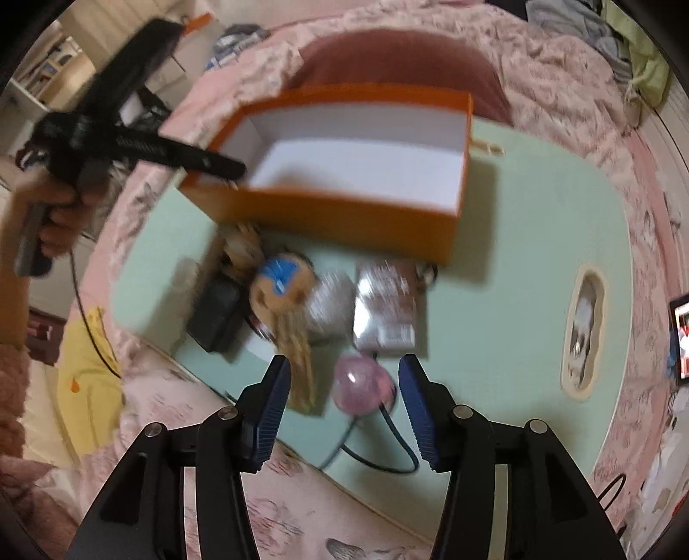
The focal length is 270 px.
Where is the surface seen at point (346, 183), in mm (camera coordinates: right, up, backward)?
(3, 99, -225)

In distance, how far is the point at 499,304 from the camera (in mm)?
155

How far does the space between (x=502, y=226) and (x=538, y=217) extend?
0.038 m

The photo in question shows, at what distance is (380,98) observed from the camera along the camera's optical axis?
0.605 feet

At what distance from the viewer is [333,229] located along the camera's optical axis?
0.605 feet

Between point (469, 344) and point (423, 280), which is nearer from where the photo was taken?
point (469, 344)

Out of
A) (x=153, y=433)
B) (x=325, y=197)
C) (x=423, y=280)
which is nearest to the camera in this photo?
(x=153, y=433)

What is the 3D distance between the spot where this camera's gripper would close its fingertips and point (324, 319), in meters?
0.039

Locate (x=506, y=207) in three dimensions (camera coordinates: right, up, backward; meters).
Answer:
(0.131, 0.069, -0.176)

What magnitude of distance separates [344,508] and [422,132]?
0.300 metres

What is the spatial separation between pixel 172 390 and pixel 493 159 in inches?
13.73

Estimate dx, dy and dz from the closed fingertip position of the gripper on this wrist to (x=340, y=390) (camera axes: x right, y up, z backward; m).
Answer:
(-0.003, -0.022, -0.024)

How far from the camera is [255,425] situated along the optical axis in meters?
0.071

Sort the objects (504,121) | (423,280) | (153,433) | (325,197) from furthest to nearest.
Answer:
(504,121) > (423,280) > (325,197) > (153,433)

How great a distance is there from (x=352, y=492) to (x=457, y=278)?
0.524 feet

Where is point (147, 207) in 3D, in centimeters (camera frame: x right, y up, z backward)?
(-40.0, 17.2, -40.6)

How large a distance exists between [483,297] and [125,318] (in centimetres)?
39.8

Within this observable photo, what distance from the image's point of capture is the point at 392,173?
216mm

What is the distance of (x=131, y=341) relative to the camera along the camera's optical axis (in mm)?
237

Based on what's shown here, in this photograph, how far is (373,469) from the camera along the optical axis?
0.139 meters

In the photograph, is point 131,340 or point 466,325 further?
point 131,340

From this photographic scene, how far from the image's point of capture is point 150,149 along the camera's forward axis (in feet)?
0.342

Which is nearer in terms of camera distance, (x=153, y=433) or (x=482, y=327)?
(x=153, y=433)

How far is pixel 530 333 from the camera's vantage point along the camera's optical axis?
0.466 ft

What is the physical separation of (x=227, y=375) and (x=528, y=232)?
0.262 metres

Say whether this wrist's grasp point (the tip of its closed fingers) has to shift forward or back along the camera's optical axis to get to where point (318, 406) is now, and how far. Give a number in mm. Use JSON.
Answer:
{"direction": "forward", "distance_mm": 34}

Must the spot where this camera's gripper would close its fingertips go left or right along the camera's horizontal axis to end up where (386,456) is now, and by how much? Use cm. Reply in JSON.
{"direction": "right", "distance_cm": 2.6}
